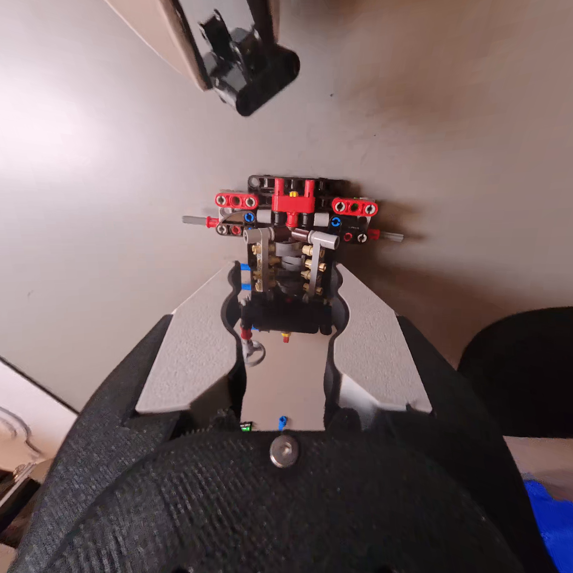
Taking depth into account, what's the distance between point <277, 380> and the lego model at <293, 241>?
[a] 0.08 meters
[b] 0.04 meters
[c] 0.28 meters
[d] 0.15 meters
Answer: d
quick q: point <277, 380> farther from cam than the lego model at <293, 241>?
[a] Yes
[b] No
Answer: a
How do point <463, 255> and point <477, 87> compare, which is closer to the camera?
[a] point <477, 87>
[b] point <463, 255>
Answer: a
